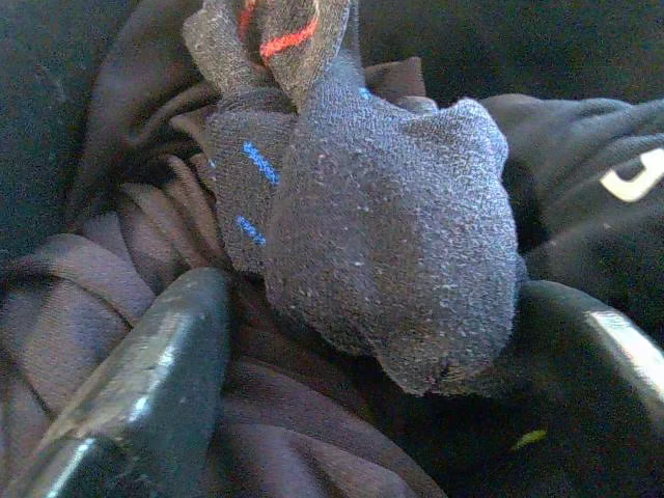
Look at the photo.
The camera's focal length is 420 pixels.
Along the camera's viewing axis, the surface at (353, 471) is 7.6 cm out.
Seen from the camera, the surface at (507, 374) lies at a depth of 8.7 cm.
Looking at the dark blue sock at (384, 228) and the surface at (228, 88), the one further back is the surface at (228, 88).
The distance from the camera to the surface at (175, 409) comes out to 6.3 cm.
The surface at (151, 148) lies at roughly 12.4 cm from the camera.
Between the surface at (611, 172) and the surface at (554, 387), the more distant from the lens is the surface at (611, 172).
